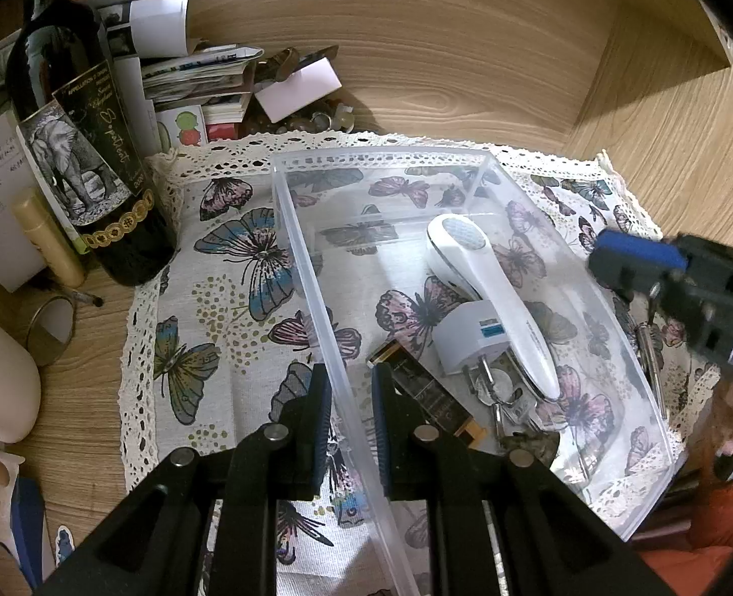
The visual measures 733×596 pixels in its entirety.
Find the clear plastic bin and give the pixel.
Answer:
(455, 153)

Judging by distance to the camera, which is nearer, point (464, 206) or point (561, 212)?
point (464, 206)

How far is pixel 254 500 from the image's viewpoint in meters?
0.052

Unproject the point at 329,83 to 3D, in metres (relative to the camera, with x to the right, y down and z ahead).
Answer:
(-0.031, -0.190, 0.225)

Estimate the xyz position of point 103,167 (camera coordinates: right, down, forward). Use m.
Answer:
(-0.151, -0.075, 0.118)

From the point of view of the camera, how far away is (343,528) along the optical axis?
125mm

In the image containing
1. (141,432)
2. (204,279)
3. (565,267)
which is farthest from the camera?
(204,279)

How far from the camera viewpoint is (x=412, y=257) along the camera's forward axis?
23.1cm

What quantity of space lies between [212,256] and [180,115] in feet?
0.374

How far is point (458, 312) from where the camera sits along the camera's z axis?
165mm

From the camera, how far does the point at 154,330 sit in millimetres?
171

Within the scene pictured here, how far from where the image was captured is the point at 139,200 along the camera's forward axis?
157mm

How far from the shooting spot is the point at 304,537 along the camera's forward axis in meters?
0.120

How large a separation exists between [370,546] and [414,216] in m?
0.236

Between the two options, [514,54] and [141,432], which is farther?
[514,54]

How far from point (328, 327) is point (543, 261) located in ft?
0.533

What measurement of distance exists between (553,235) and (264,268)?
19.7cm

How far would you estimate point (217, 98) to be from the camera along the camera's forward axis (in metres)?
0.184
